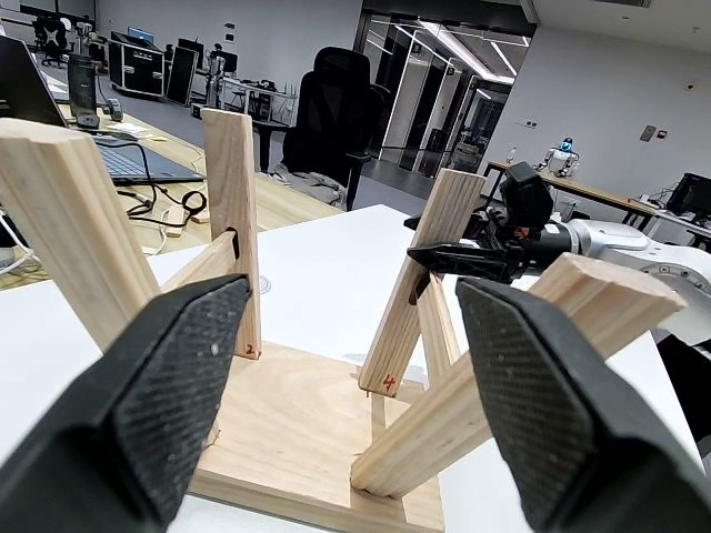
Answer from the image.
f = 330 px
> Determine the additional camera distance of the spot at pixel (159, 137) over the spot at pixel (318, 421).
A: 1438 millimetres
B: 2579 millimetres
C: 802 millimetres
D: 4622 millimetres
C
> What is the depth value of the spot at pixel (461, 181)?
A: 133 millimetres
B: 68 millimetres
C: 263 millimetres
D: 34 millimetres
C
> Looking at this photo, what's the depth of the spot at pixel (249, 202)?
A: 236 millimetres
B: 123 millimetres
A
> Could you work out the distance between the spot at pixel (571, 291) and the spot at pixel (461, 181)?
A: 50 millimetres
B: 97 millimetres
C: 190 millimetres
D: 26 millimetres
C
> Could you estimate how far the spot at pixel (259, 471) is from the camera?
A: 116 millimetres
B: 222 millimetres
B
> How far is the spot at pixel (159, 137) away from the spot at pixel (518, 339)?
A: 1274 millimetres
B: 2322 millimetres
A
> camera distance: the spot at pixel (518, 339) less than the spot at pixel (571, 291)?
A: No
B: Yes
B
